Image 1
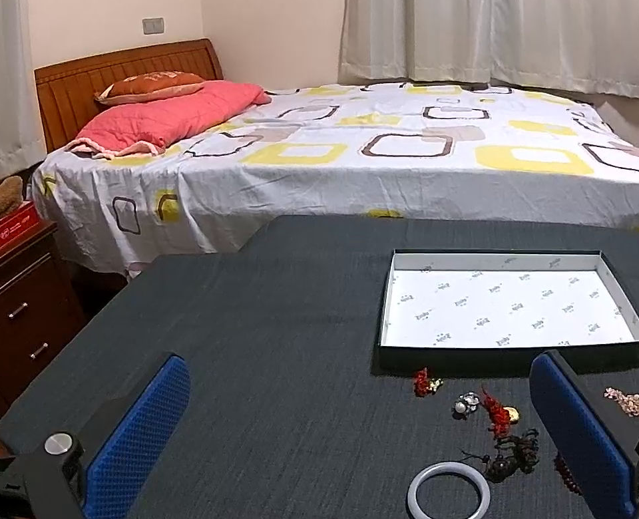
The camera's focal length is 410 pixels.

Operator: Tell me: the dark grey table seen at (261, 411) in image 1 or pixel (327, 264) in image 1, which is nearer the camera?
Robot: dark grey table seen at (261, 411) in image 1
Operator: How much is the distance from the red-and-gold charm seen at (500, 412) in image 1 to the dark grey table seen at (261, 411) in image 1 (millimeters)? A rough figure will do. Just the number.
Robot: 241
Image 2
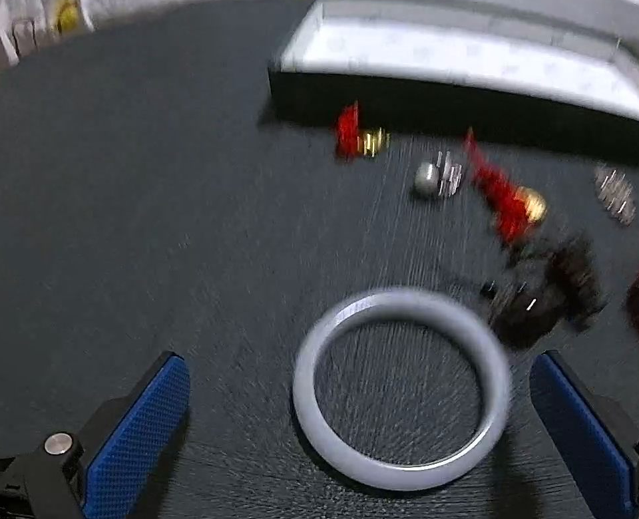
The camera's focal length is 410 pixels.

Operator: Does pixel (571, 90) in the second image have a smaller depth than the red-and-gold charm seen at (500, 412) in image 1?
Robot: yes
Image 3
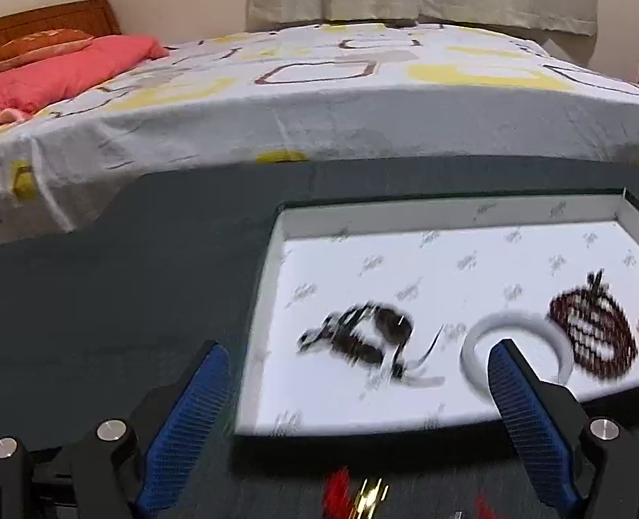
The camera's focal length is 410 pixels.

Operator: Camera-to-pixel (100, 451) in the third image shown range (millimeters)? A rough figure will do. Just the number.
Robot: 68
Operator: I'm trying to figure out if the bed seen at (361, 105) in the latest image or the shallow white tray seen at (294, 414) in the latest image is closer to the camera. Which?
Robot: shallow white tray
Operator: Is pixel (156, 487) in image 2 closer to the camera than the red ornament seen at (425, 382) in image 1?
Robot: yes
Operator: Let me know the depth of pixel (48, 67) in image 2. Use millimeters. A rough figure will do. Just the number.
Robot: 356
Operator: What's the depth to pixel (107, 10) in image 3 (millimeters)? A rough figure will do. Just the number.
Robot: 1716
